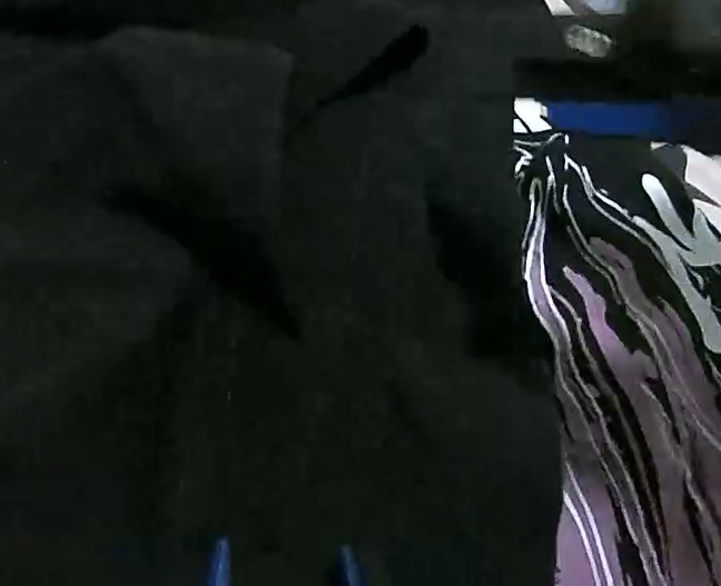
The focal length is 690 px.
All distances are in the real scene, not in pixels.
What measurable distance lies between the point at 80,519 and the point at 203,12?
0.133 meters

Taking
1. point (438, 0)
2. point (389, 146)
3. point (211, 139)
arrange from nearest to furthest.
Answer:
point (211, 139) → point (389, 146) → point (438, 0)

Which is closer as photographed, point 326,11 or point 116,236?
point 116,236

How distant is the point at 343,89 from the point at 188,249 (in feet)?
0.213

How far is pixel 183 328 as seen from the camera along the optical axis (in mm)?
130

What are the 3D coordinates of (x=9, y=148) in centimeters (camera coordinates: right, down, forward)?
(-7.4, -3.3, 13.3)

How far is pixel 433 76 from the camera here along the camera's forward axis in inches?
7.57

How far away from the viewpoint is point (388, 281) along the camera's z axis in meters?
0.161

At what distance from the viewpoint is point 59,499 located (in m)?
0.101

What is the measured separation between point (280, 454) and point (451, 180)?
0.086 meters

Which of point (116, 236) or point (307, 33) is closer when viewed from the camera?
point (116, 236)

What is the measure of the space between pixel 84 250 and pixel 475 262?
9.3cm

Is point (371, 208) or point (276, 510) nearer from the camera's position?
point (276, 510)

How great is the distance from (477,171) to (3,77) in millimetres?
122

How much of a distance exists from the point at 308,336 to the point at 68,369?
5.2cm

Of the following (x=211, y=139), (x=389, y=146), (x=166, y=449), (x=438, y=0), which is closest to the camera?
(x=166, y=449)

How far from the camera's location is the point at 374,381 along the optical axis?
0.148m

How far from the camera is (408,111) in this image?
0.181 m

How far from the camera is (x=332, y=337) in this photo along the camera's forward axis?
0.486 feet

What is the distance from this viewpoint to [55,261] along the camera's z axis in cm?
12.4

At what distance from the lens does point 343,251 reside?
0.155 metres

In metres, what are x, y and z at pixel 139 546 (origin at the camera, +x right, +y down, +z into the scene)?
(-0.036, 0.041, 0.103)

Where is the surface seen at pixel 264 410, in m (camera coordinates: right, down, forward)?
(-0.019, 0.023, 0.132)
